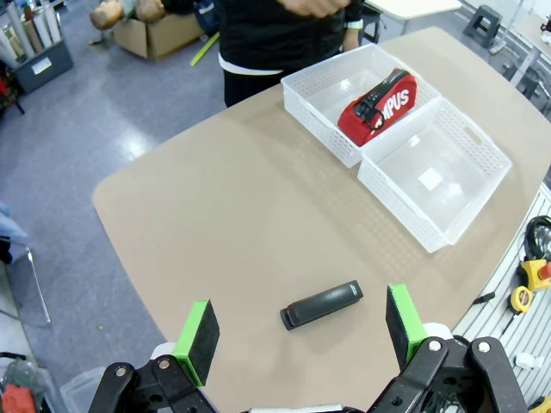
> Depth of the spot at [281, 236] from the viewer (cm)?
50.3 cm
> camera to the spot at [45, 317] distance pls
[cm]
121.9 cm
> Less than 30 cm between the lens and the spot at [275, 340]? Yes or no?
No
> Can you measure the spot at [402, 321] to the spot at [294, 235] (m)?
0.397 m
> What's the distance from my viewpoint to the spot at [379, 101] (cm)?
52.3 cm
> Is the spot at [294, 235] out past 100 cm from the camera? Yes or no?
No
